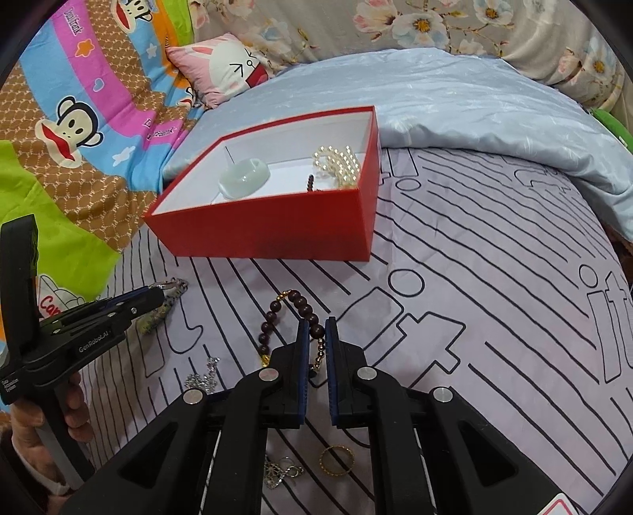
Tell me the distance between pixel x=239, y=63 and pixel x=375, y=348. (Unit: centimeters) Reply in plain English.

The distance is about 104.1 centimetres.

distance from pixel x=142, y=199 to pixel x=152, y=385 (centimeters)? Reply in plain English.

approx 40.3 centimetres

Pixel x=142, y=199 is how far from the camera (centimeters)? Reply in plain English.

I'd estimate 39.8 centimetres.

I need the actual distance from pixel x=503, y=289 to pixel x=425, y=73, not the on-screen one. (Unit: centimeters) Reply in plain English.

They're about 63.4 centimetres apart.

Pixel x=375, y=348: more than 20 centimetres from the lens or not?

Nope.

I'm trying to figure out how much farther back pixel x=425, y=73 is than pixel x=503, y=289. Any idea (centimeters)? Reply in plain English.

Around 31.6 centimetres deeper.

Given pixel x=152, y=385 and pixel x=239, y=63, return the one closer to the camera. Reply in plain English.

It looks like pixel x=152, y=385 is nearer.

